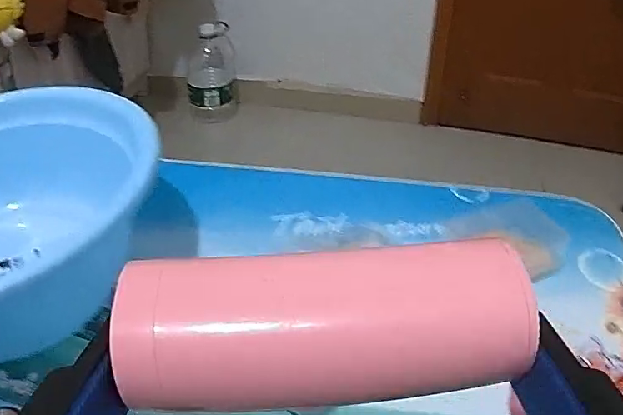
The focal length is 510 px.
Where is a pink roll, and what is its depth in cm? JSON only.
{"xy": [349, 326], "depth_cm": 9.4}
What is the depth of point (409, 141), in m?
1.65
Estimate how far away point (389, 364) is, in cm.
9.3
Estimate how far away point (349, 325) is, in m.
0.09
